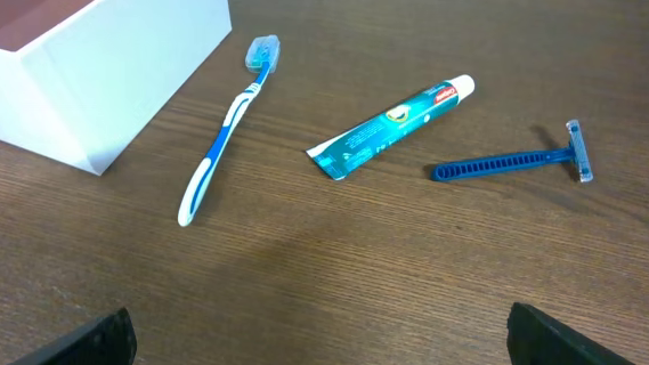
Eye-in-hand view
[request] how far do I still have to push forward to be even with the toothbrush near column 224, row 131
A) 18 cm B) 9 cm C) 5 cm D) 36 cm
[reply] A
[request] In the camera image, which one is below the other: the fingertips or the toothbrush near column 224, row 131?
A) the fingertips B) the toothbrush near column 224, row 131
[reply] A
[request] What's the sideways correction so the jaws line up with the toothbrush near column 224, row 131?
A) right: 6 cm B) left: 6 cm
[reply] B
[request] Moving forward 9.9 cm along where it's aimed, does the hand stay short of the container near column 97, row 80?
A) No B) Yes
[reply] B
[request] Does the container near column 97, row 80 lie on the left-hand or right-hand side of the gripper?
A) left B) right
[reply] A
